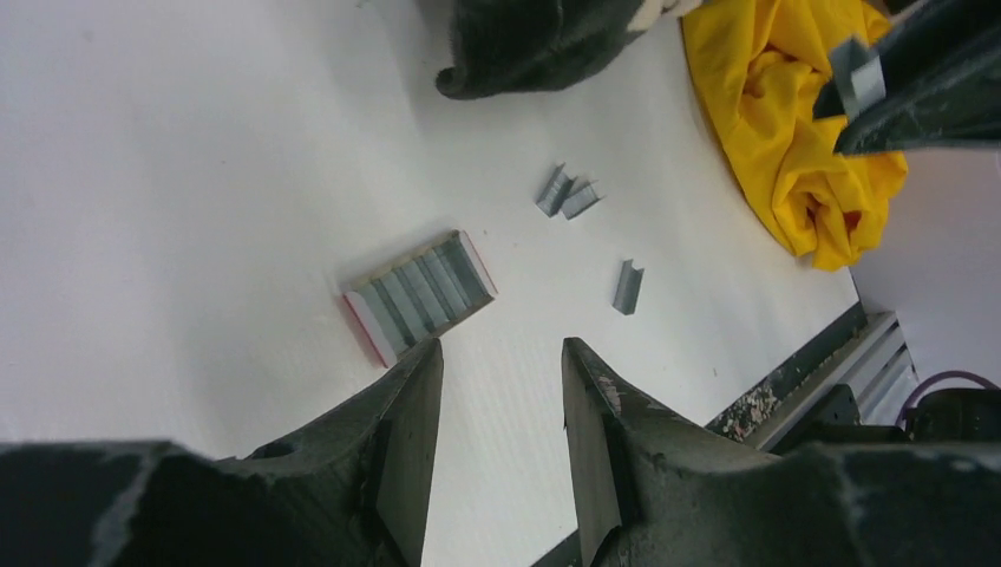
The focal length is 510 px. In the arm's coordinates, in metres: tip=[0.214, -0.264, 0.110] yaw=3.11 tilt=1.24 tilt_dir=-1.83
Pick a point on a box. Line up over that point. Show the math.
Box: at (419, 297)
Spot straight below the gripper: (373, 380)
Offset right in the image ≈ 0.020 m
Offset up in the image ≈ 0.042 m
Image right, in the arm's axes = (cos(yaw), sin(yaw)) = (cos(3.11), sin(3.11)) = (-1.000, 0.032)
Image up, in the arm's axes = (-sin(yaw), cos(yaw)) = (-0.032, -1.000)
Move = offset right × image right + offset up × image up = 0.020 × (-1.000, 0.032) + 0.042 × (-0.032, -1.000) = (-0.021, -0.041) m
New position = tip + move = (0.214, -0.264) + (-0.021, -0.041) = (0.193, -0.305) m
Length of the move = √((-0.021)² + (-0.041)²) = 0.046 m
Lined up before moving (within 0.02 m)? 0.046 ≥ 0.02, so no
